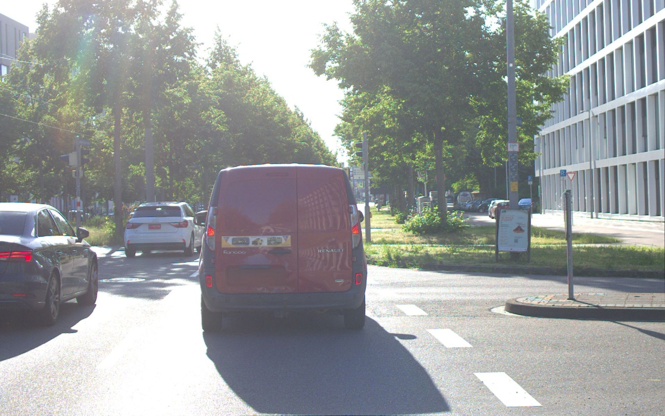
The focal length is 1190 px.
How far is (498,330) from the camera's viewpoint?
12541mm

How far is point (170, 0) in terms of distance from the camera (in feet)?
132

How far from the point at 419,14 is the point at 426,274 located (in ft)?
54.7

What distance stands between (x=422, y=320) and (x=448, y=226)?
2662 centimetres

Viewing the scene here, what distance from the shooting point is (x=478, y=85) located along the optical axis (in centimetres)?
3795

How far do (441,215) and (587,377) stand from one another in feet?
102

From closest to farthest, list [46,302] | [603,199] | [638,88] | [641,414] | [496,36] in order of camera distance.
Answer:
[641,414]
[46,302]
[496,36]
[638,88]
[603,199]

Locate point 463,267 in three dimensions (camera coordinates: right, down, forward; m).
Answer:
(2.74, 1.29, 24.39)

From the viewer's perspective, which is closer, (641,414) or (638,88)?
(641,414)

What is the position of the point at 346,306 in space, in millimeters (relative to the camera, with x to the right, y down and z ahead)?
(162, 1004, 11653)

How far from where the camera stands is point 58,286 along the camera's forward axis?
13312 millimetres

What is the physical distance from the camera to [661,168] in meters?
62.4

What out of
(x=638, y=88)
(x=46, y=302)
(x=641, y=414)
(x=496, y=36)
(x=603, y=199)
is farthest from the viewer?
(x=603, y=199)

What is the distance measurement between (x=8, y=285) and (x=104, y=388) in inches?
128

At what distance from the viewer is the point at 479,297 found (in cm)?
1664

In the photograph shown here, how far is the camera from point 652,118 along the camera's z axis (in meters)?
64.9

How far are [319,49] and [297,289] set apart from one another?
1173 inches

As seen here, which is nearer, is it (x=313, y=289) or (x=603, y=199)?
(x=313, y=289)

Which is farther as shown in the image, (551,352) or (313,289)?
(313,289)

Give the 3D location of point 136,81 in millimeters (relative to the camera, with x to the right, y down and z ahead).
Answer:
(-6453, -4043, 39634)

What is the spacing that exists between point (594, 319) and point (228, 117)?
4701 cm

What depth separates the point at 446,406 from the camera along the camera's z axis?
27.2 ft

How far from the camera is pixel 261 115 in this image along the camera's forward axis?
230ft
